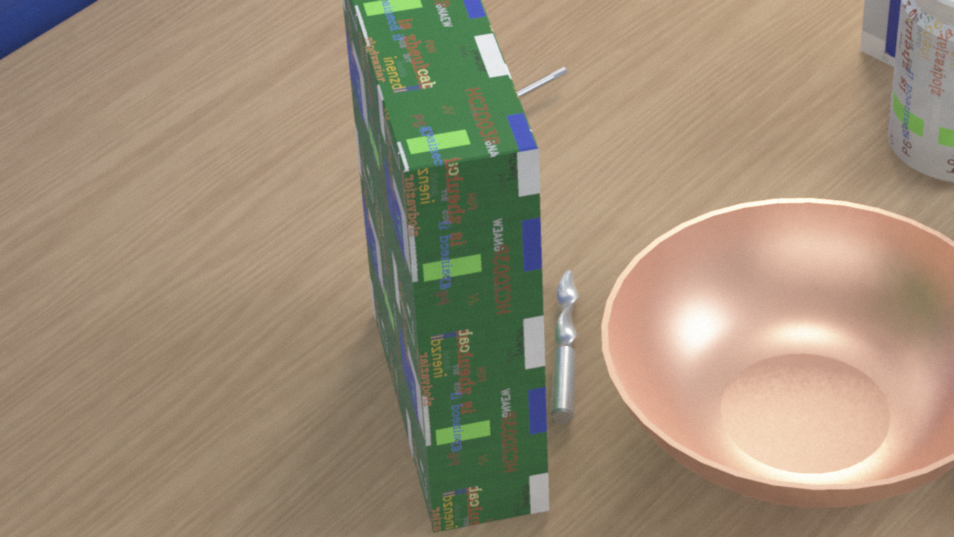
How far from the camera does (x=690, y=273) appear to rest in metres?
1.10

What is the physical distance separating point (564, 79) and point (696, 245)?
0.697ft

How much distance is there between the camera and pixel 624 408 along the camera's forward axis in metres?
1.08

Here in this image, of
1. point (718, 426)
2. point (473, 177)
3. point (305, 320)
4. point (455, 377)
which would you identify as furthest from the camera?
point (305, 320)

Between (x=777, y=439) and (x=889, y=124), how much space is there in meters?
0.24

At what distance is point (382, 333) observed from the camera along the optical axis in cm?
110.7

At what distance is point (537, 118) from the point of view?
1.25 meters

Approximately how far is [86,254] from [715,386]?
34.5 cm

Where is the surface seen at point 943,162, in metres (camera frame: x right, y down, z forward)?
(0.248, -0.056, 1.183)

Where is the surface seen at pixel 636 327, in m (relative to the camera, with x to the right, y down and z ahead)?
(0.077, 0.029, 1.073)

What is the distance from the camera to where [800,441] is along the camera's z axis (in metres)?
1.05

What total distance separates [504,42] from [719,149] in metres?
0.16

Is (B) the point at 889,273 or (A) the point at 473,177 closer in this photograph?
(A) the point at 473,177

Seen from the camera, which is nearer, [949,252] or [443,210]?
[443,210]

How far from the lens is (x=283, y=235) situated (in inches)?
46.78

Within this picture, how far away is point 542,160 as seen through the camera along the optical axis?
48.27 inches

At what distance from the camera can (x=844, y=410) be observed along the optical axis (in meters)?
1.07

